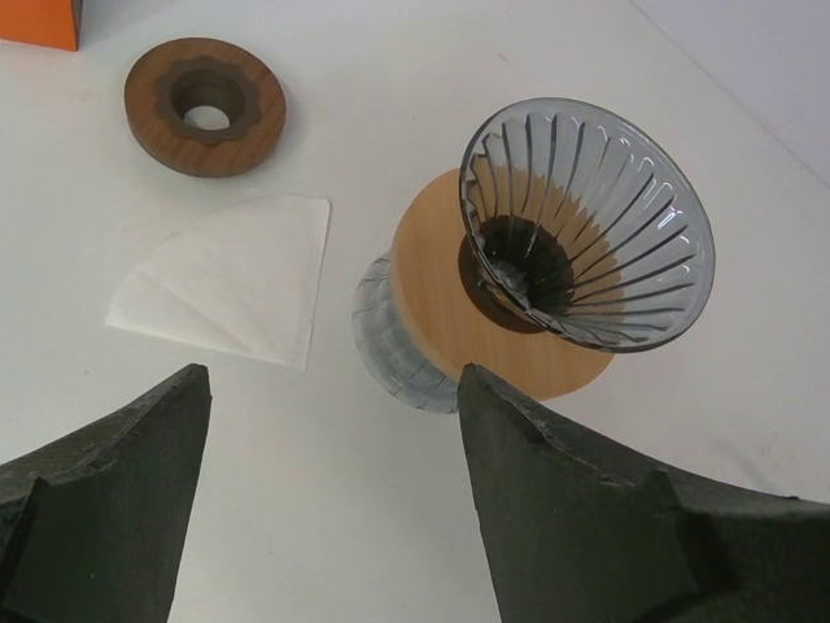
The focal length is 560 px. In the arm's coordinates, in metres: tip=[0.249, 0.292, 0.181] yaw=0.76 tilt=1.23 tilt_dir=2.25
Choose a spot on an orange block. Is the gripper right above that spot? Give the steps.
Orange block: pixel (35, 29)
Going straight down, the gripper lands at: (264, 443)
Offset right in the picture ≈ -0.157 m
Offset up in the picture ≈ 0.249 m
Picture right, in the arm's axes = (cos(yaw), sin(yaw)) = (cos(0.76), sin(0.76)) = (0.725, 0.689)
Picture up, in the arm's axes = (-sin(yaw), cos(yaw)) = (-0.689, 0.725)
Move = offset right * picture right + offset up * picture up = -0.157 * (0.725, 0.689) + 0.249 * (-0.689, 0.725) = (-0.285, 0.072) m
Target = tip + move = (0.249, 0.292) + (-0.285, 0.072) = (-0.036, 0.364) m
Length of the move = sqrt((-0.285)^2 + 0.072^2) = 0.294 m
Lined up (within 0.02 m)? 0.294 >= 0.02, so no
